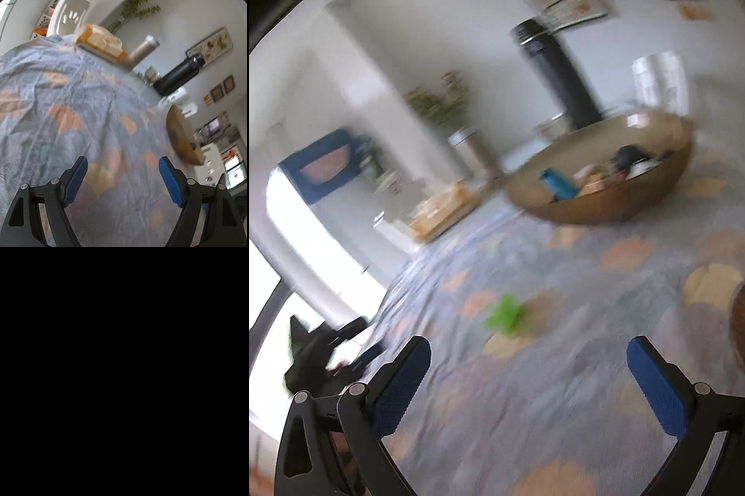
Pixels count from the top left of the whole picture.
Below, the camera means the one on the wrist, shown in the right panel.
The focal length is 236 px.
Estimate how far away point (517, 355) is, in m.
0.207
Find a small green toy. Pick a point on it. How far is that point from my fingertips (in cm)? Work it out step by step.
Where the fingertips would meet: at (528, 336), depth ≈ 12.9 cm
Small green toy: at (506, 315), depth ≈ 23.2 cm
Forward = object depth - fingertip depth = 23.2 - 12.9 = 10.3 cm
Right of the fingertips ≈ -2.2 cm
Down from the fingertips ≈ 0.8 cm
Straight-line distance = sqrt(forward^2 + right^2 + down^2) = sqrt(10.3^2 + (-2.2)^2 + 0.8^2) = 10.6 cm
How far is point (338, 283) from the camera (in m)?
1.107
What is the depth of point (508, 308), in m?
0.237
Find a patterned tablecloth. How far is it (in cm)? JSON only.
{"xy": [563, 305], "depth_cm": 21.8}
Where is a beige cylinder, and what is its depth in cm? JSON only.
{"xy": [475, 153], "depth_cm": 55.3}
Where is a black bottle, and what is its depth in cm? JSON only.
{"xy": [555, 73], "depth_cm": 43.9}
